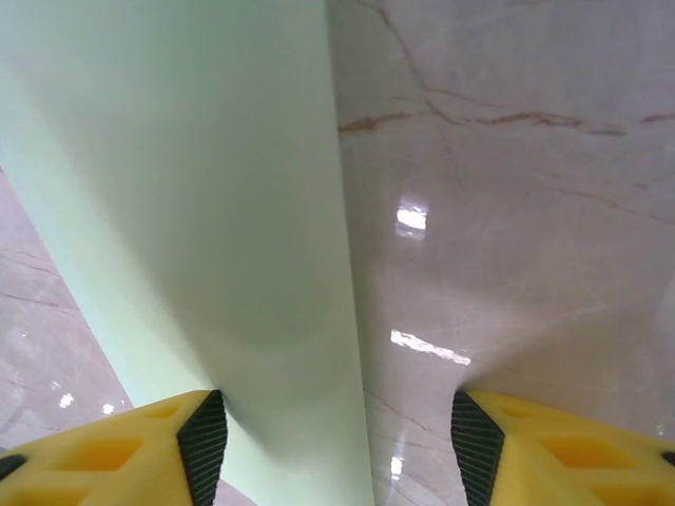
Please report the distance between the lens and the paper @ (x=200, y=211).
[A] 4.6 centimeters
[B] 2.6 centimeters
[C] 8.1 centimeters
[C] 8.1 centimeters
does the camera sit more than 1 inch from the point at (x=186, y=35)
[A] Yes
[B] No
[A] Yes
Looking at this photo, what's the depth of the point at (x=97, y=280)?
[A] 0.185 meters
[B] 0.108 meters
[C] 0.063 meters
[B] 0.108 meters
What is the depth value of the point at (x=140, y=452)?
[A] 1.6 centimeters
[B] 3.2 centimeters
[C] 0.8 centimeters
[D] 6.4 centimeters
[D] 6.4 centimeters
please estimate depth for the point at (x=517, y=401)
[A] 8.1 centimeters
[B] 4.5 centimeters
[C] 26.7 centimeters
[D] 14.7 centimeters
[A] 8.1 centimeters
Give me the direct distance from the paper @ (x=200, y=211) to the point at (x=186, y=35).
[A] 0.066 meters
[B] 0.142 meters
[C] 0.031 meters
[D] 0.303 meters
[C] 0.031 meters
